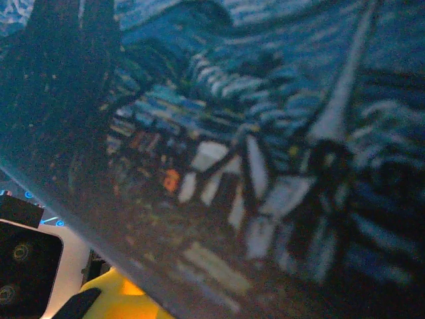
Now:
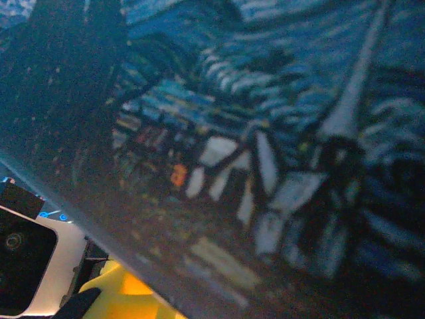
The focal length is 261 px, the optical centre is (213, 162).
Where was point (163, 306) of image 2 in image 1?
moved
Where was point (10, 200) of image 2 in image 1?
moved
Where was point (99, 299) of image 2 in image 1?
on the gripper
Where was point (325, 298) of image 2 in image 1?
on the gripper
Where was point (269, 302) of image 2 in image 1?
on the gripper
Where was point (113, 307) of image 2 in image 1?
on the gripper
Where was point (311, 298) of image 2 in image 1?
on the gripper
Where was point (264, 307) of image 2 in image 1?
on the gripper
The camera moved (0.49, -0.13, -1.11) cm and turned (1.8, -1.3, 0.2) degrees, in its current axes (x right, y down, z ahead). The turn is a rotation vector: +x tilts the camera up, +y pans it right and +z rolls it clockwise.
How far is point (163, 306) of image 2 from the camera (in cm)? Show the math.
Same point in image 1: it moved, so can't triangulate
Estimated depth ≈ 5.8 cm
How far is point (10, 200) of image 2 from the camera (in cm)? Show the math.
Same point in image 1: it moved, so can't triangulate
Estimated depth ≈ 12.4 cm
